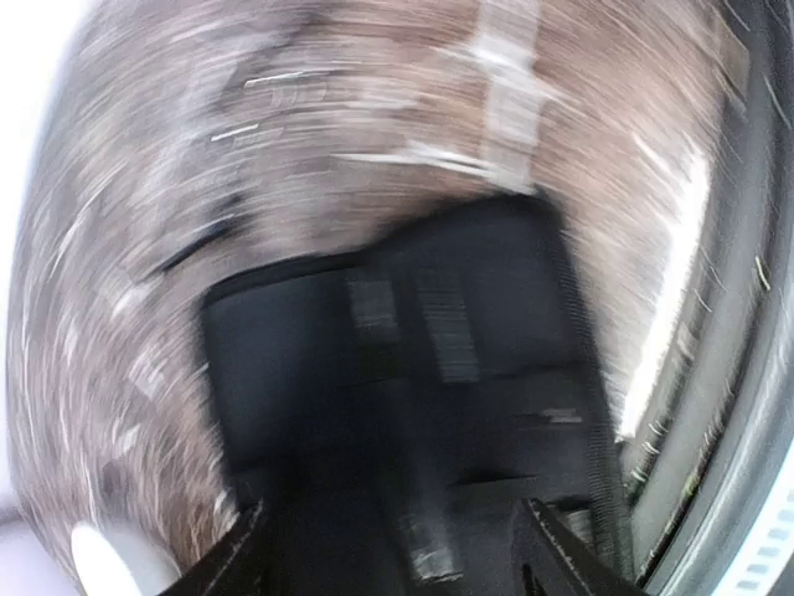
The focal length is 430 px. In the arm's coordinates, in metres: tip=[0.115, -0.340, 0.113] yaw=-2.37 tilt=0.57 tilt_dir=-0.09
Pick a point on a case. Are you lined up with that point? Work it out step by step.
Case: at (410, 359)
Spot straight below the gripper: (478, 419)
Offset right in the picture ≈ -0.034 m
Offset up in the picture ≈ 0.026 m
Picture right, in the arm's axes = (cos(yaw), sin(yaw)) = (cos(-2.37), sin(-2.37)) = (-0.717, -0.697)
Picture up, in the arm's axes = (-sin(yaw), cos(yaw)) = (0.697, -0.717)
Move = offset right · picture right + offset up · picture up = -0.034 · (-0.717, -0.697) + 0.026 · (0.697, -0.717) = (0.042, 0.005) m
Goal = tip + move = (0.115, -0.340) + (0.042, 0.005) = (0.157, -0.335) m
Length of the move = √(0.042² + 0.005²) = 0.042 m
Lined up (within 0.02 m)? 0.042 ≥ 0.02, so no
